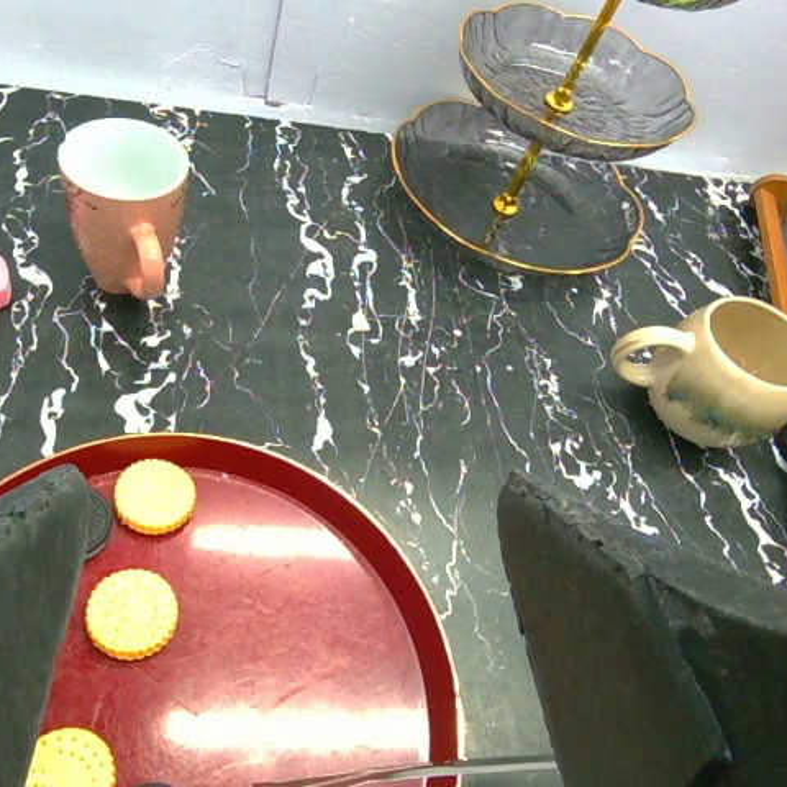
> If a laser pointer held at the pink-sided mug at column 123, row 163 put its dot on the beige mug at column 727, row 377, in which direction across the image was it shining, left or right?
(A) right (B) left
(A) right
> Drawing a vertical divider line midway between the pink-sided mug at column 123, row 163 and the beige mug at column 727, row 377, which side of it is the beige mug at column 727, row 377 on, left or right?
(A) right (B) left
(A) right
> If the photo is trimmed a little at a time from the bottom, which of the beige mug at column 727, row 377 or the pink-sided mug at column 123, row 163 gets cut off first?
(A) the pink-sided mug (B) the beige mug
(B) the beige mug
